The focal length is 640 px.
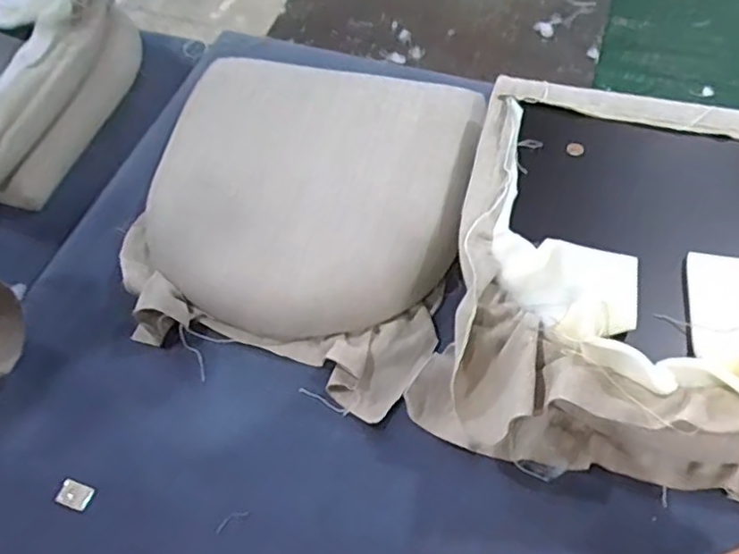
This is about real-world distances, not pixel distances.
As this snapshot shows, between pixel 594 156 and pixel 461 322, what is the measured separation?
1.028 feet

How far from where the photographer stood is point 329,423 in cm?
75.2

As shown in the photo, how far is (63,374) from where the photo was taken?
804mm

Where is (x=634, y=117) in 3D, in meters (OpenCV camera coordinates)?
(0.354, -0.213, 0.852)

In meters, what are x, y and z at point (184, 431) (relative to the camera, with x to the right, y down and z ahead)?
(-0.221, 0.184, 0.765)

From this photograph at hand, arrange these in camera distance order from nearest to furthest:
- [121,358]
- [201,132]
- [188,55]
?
[121,358]
[201,132]
[188,55]

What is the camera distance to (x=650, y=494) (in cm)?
70.3

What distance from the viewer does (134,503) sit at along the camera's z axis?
717 mm

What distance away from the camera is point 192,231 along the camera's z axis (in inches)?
34.05

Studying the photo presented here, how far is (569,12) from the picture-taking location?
2.382 m

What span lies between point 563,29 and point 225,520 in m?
2.199

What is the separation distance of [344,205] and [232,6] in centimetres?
161.9

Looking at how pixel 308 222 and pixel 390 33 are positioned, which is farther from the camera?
pixel 390 33

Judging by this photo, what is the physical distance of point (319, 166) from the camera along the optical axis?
2.918ft

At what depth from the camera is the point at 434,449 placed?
2.388 ft

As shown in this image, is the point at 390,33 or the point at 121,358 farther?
the point at 390,33

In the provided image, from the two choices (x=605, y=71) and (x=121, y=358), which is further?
(x=605, y=71)

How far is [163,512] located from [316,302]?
0.981ft

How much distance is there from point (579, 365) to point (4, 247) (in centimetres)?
71.7

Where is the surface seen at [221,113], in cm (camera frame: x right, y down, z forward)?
(-21.5, -23.6, 92.5)

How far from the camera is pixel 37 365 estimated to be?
0.792m

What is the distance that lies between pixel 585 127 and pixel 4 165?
0.778 m

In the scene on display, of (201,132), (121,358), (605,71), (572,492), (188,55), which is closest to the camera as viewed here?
(572,492)
